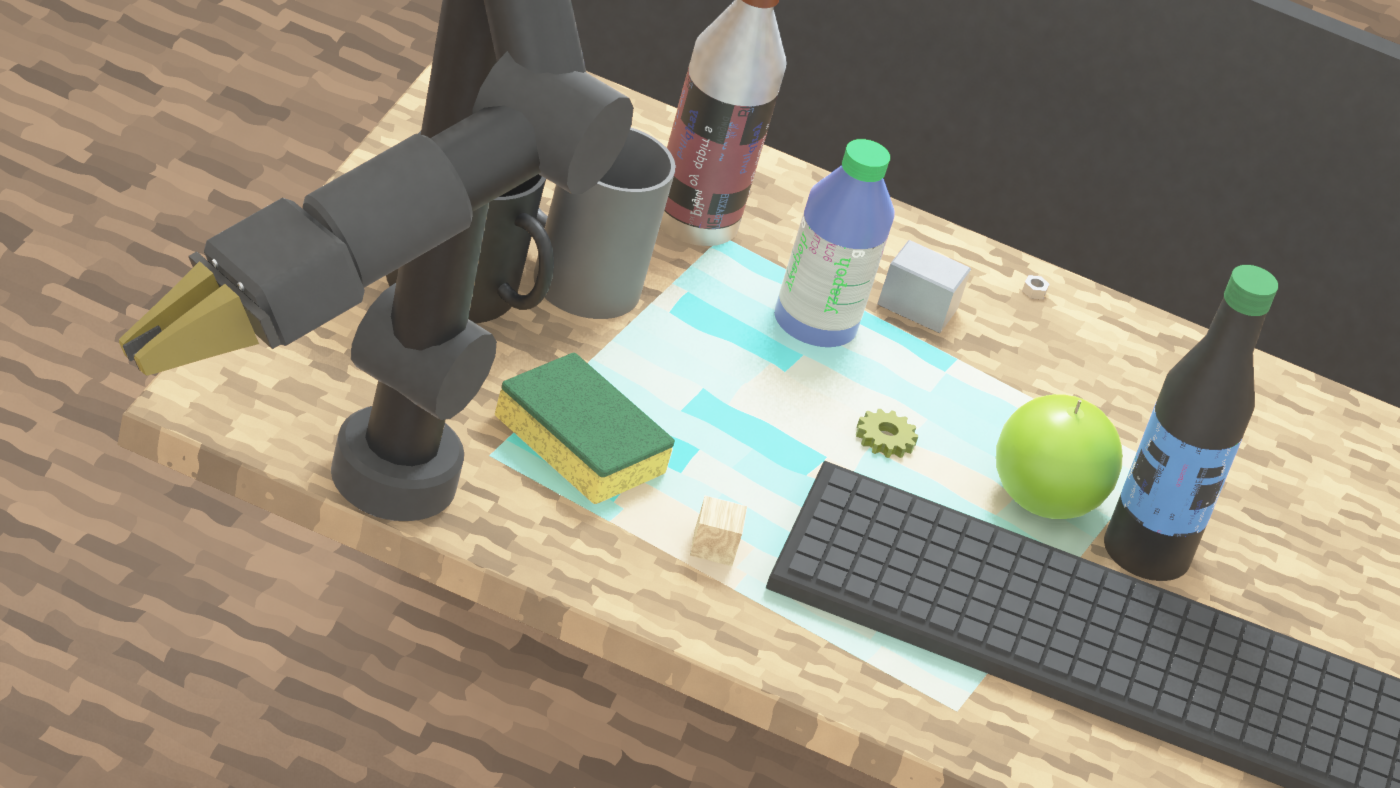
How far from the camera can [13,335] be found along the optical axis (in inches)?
141.07

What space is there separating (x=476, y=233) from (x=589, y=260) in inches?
11.93

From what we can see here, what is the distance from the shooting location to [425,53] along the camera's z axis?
407.5cm

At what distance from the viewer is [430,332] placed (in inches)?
93.61

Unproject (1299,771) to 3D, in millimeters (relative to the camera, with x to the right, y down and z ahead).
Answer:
(373, 235, 2448)

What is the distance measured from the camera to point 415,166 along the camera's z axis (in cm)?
211.8

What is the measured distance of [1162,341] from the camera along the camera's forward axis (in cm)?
279.0

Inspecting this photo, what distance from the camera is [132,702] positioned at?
3259 mm

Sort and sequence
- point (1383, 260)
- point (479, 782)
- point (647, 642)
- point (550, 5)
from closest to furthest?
1. point (550, 5)
2. point (647, 642)
3. point (1383, 260)
4. point (479, 782)

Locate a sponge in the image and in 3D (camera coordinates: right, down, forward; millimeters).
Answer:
(584, 427), at (-74, 21, 2524)

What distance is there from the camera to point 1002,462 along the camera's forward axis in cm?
258.2

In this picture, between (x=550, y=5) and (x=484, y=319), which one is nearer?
(x=550, y=5)

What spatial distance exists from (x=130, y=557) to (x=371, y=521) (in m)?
0.981

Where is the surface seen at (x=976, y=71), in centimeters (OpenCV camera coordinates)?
(21.1, -24.6, 300.6)

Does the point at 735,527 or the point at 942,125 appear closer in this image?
the point at 735,527

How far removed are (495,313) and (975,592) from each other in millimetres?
383

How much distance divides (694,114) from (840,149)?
0.411 meters

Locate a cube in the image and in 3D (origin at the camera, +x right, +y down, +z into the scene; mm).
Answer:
(718, 530), at (12, 86, 2482)

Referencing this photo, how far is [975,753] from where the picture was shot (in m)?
2.416
